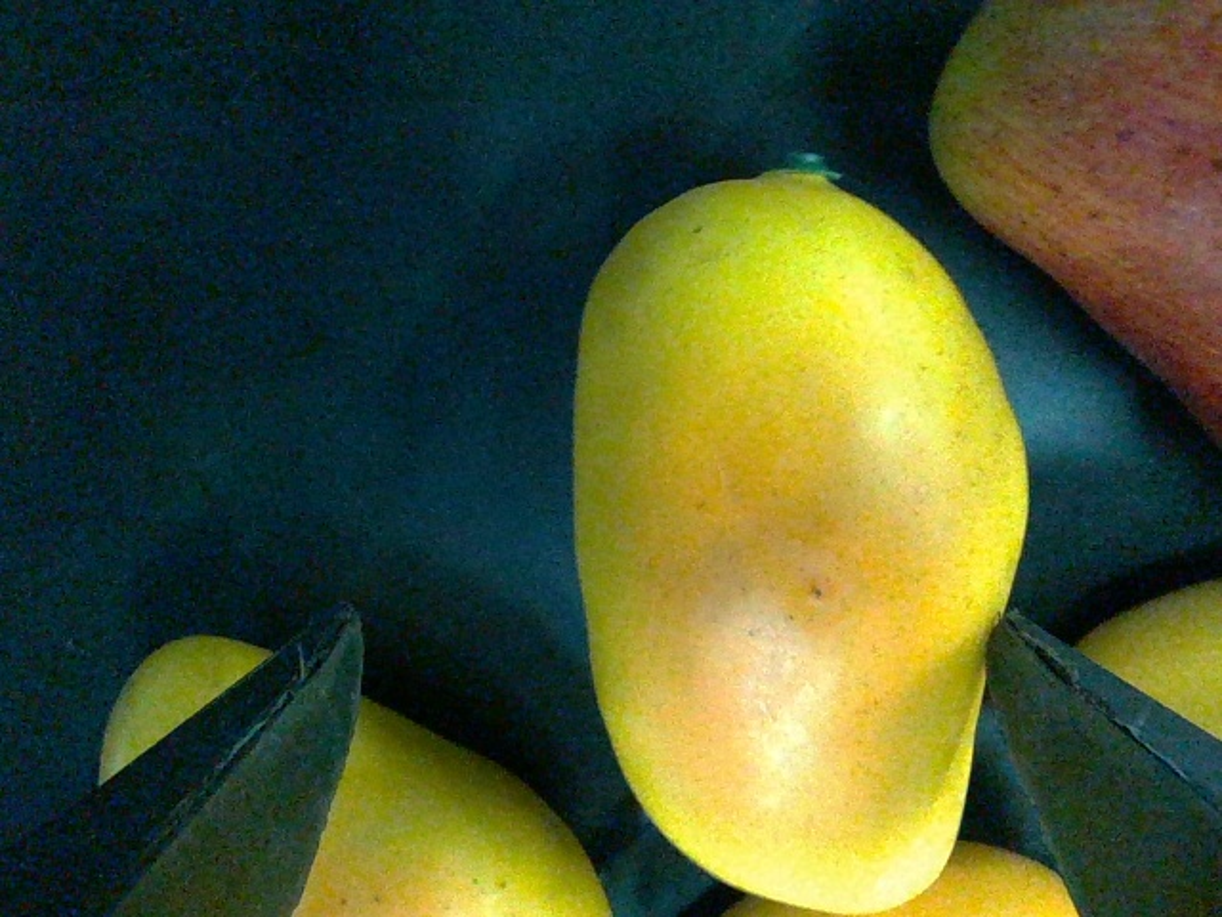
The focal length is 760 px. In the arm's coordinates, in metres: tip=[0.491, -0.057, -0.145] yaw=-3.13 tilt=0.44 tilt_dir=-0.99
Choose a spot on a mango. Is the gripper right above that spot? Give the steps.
Mango: pixel (799, 459)
Where the gripper would land: (671, 638)
Offset right in the image ≈ 0.014 m
Offset up in the image ≈ 0.025 m
Image right, in the arm's axes = (cos(yaw), sin(yaw)) = (cos(-3.13), sin(-3.13)) = (-1.000, -0.012)
Image up, in the arm's axes = (-sin(yaw), cos(yaw)) = (0.012, -1.000)
Move = offset right × image right + offset up × image up = 0.014 × (-1.000, -0.012) + 0.025 × (0.012, -1.000) = (-0.014, -0.025) m
Goal = tip + move = (0.491, -0.057) + (-0.014, -0.025) = (0.477, -0.082) m
Length of the move = √((-0.014)² + (-0.025)²) = 0.029 m
Lined up (within 0.02 m)? 0.029 ≥ 0.02, so no
